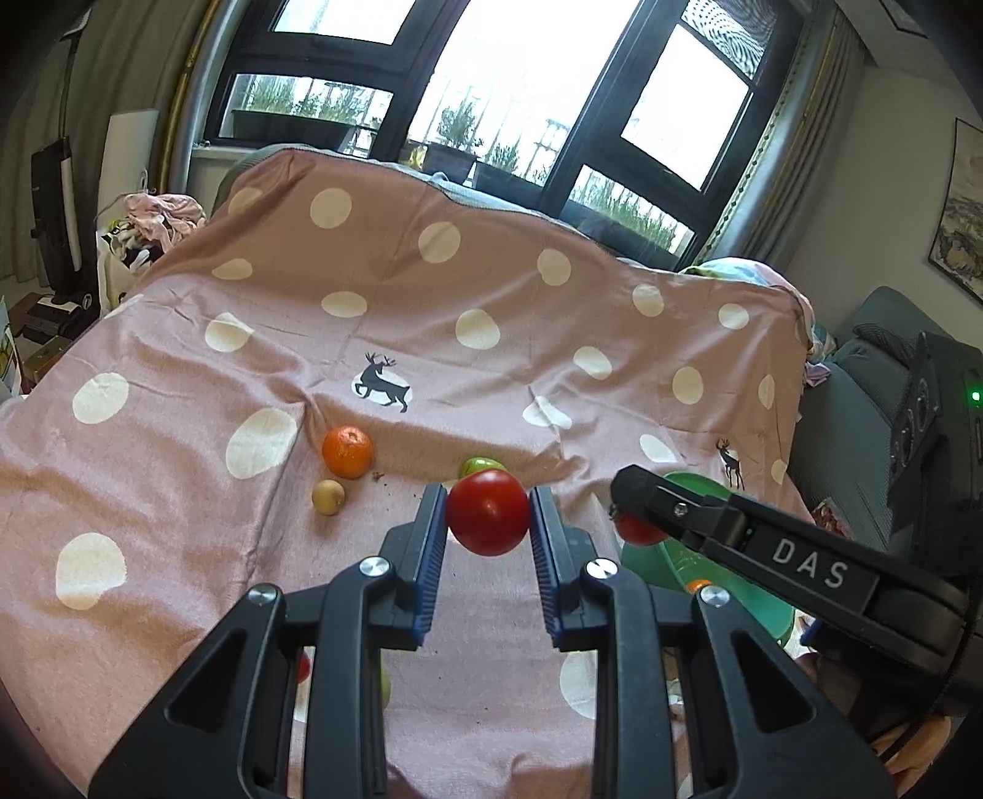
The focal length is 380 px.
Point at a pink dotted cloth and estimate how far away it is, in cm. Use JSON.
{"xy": [185, 381], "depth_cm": 27.1}
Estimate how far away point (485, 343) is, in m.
0.525
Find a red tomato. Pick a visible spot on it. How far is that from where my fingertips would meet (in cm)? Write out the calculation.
Where the fingertips would meet: pixel (492, 500), depth ≈ 13.1 cm
Red tomato: pixel (489, 514), depth ≈ 11.1 cm
Forward = object depth - fingertip depth = 11.1 - 13.1 = -2.0 cm
Right of the fingertips ≈ -0.1 cm
Down from the fingertips ≈ -0.1 cm
Straight-line distance = sqrt(forward^2 + right^2 + down^2) = sqrt((-2.0)^2 + (-0.1)^2 + (-0.1)^2) = 2.0 cm
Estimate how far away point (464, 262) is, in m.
0.564
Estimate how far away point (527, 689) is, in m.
0.199
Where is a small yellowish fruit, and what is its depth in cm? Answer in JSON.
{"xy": [329, 496], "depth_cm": 24.9}
